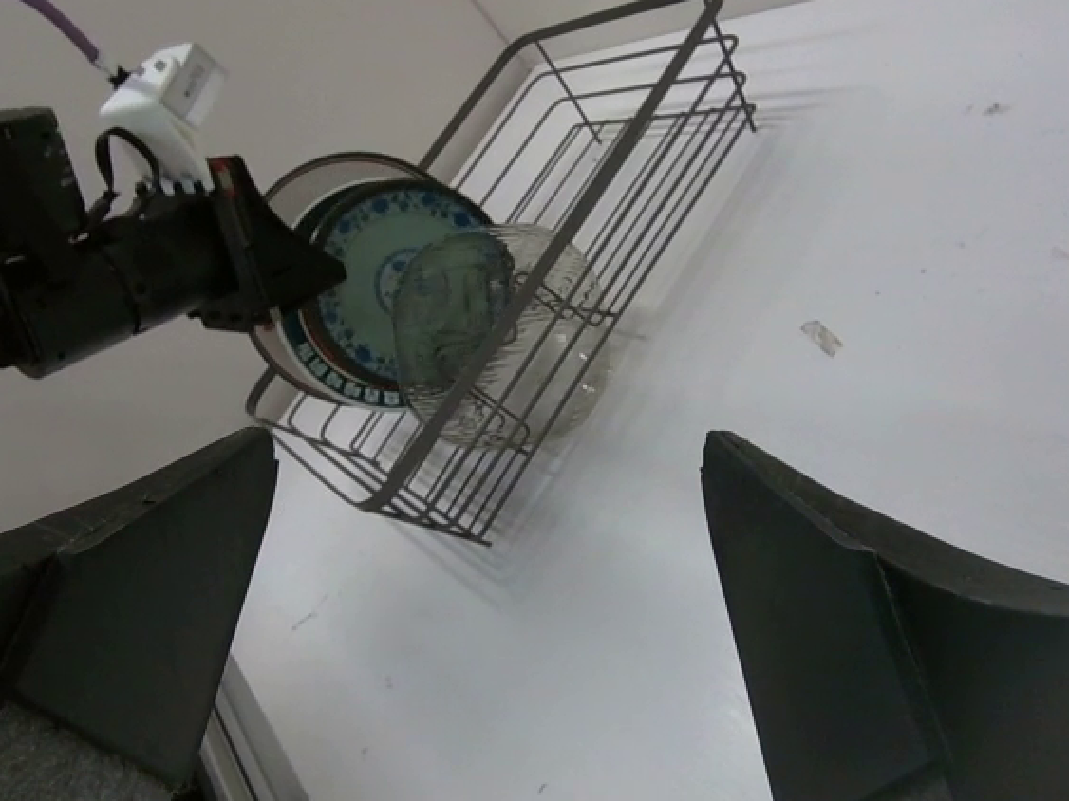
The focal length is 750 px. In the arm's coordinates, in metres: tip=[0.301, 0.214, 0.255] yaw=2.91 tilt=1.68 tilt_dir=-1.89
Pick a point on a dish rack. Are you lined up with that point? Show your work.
Dish rack: at (631, 130)
Going straight down, the gripper lands at: (902, 779)
Error right in the picture ~ 0.002 m
Error up in the picture ~ 0.324 m
Picture right, in the arm's axes = (cos(yaw), sin(yaw)) = (cos(2.91), sin(2.91)) = (-0.973, 0.230)
Picture up, in the arm's axes = (-sin(yaw), cos(yaw)) = (-0.230, -0.973)
Move = error right * picture right + error up * picture up = 0.002 * (-0.973, 0.230) + 0.324 * (-0.230, -0.973) = (-0.076, -0.315) m
Target = tip + move = (0.301, 0.214) + (-0.076, -0.315) = (0.225, -0.101) m
Distance to move = sqrt((-0.076)**2 + (-0.315)**2) = 0.324 m
Lined up (within 0.02 m)? 0.324 >= 0.02, so no
